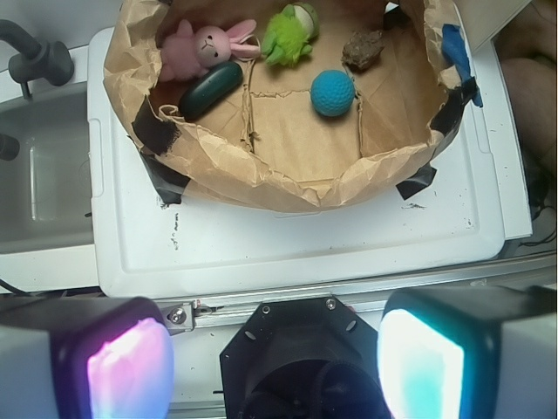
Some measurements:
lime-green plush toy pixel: 292,34
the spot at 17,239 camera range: 348mm.
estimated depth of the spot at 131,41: 185mm.
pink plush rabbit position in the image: 198,48
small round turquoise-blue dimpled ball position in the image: 332,94
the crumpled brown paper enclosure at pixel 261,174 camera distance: 158mm.
